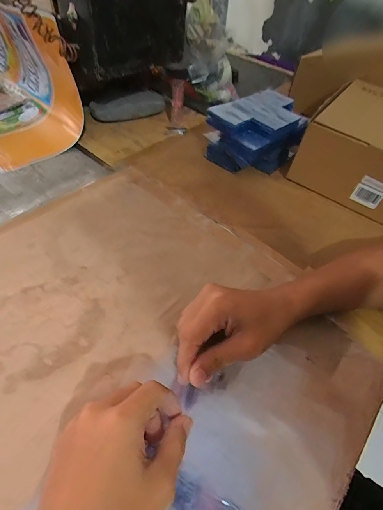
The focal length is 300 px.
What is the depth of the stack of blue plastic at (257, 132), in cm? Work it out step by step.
Edge pixels: (206, 121), (307, 121)
Actual size ≈ 18.1 cm
Apparent size = 307 − 206 = 101 px
Depth = focal length × actual size ÷ apparent size = 300 × 18.1 ÷ 101 = 53.8 cm
